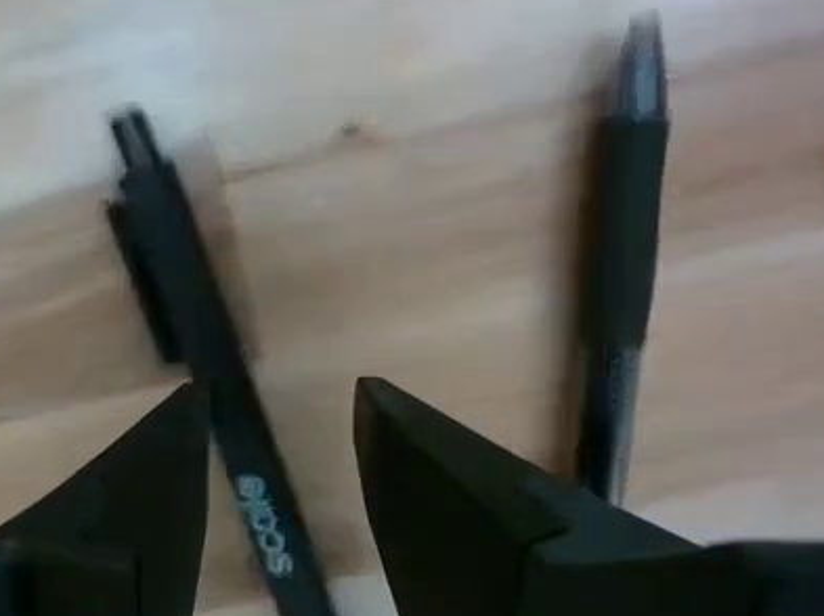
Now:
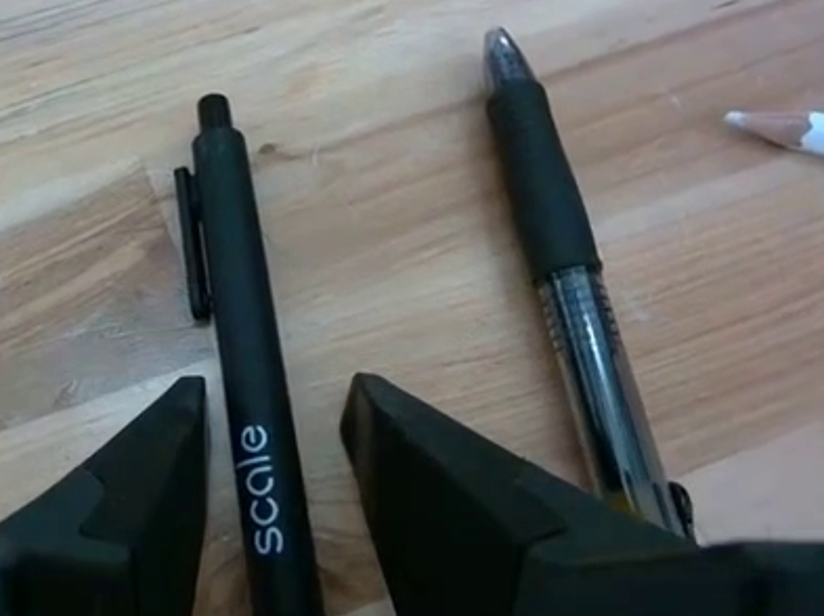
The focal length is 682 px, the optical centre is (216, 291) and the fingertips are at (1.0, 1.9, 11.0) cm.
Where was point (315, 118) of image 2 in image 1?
[408, 98]
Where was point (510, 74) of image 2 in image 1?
[639, 99]
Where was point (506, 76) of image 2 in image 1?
[633, 102]
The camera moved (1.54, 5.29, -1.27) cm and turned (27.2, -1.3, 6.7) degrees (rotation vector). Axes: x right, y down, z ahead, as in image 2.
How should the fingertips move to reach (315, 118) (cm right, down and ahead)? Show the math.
In image 1: (408, 98)
Lens distortion: small
With the camera's turn undone = (408, 98) rotated by (-27.2, 1.3, -6.7) degrees = (415, 406)
Parallax in y = 406 − 118 = 288 px
Pixels from centre = 406 − 291 = 115 px
Depth = (focal length × move down − pixels from centre × move ahead) ÷ parallax = (682 × 5.29 − 115 × (-1.27)) ÷ 288 = (3607.78 − (-146.05)) ÷ 288 = 3753.83 ÷ 288 = 13.0 cm
Right of the camera = (x − centre x) × depth ÷ focal length = (315 − 216) × 13.0 ÷ 682 = 1.9 cm
Down from the camera = (y − centre y) × depth ÷ focal length = (118 − 291) × 13.0 ÷ 682 = -3.3 cm
Offset = (right, down, depth) − fingertips = (1.9, -3.3, 13.0) − (1.0, 1.9, 11.0) = (0.9, -5.2, 2.0) cm
Between the fingers? no
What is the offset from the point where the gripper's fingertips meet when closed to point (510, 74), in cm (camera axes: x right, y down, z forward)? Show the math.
In image 1: (639, 99)
Lens distortion: small
With the camera's turn undone = (639, 99) rotated by (-27.2, 1.3, -6.7) degrees = (640, 380)
Parallax in y = 380 − 74 = 306 px
Pixels from centre = 380 − 291 = 89 px
Depth = (focal length × move down − pixels from centre × move ahead) ÷ parallax = (682 × 5.29 − 89 × (-1.27)) ÷ 306 = (3607.78 − (-113.03)) ÷ 306 = 3720.81 ÷ 306 = 12.2 cm
Right of the camera = (x − centre x) × depth ÷ focal length = (510 − 216) × 12.2 ÷ 682 = 5.3 cm
Down from the camera = (y − centre y) × depth ÷ focal length = (74 − 291) × 12.2 ÷ 682 = -3.9 cm
Offset = (right, down, depth) − fingertips = (5.3, -3.9, 12.2) − (1.0, 1.9, 11.0) = (4.3, -5.8, 1.2) cm
Between the fingers? no
